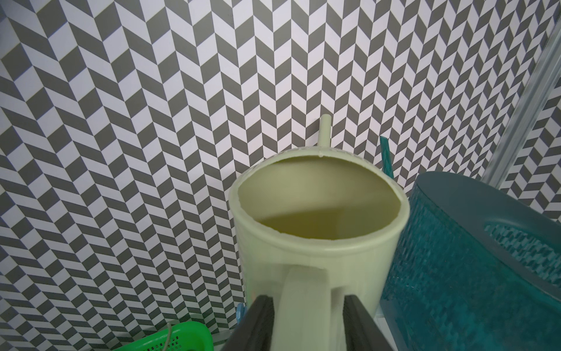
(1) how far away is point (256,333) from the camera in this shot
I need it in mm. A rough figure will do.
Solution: 65mm, roughly.
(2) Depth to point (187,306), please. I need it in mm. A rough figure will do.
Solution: Maybe 444mm.
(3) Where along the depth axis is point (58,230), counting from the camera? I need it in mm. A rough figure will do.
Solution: I'd estimate 311mm.
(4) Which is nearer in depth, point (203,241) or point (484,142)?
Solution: Point (203,241).
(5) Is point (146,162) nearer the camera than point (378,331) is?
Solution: No.
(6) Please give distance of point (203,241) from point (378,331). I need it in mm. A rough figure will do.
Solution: Roughly 382mm.
